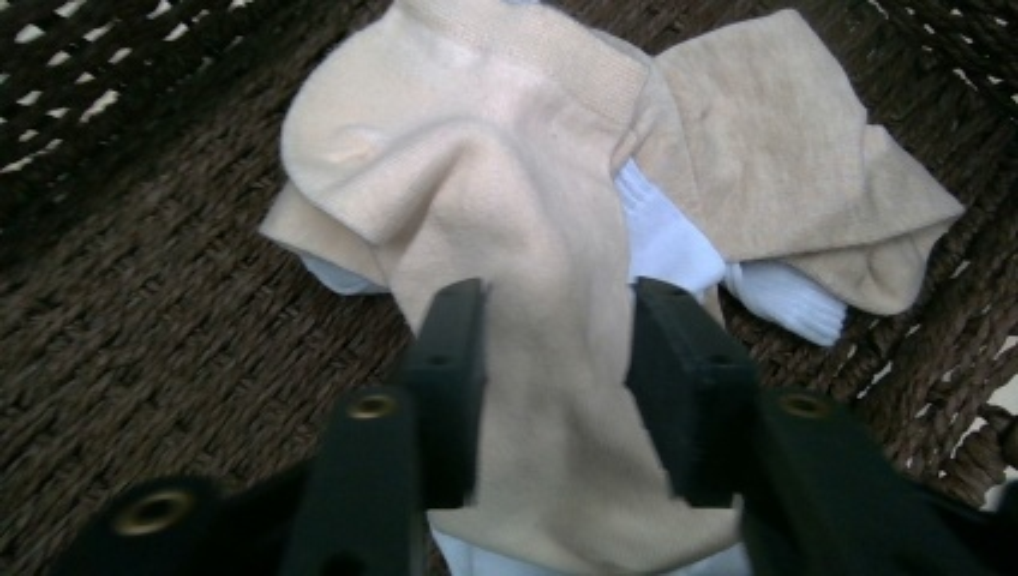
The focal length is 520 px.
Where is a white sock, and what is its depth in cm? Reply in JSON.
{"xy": [783, 296], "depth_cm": 17.9}
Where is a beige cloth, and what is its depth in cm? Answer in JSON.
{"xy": [471, 116], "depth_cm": 11.3}
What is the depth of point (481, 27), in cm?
12.9
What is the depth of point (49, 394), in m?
0.160
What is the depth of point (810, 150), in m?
0.172
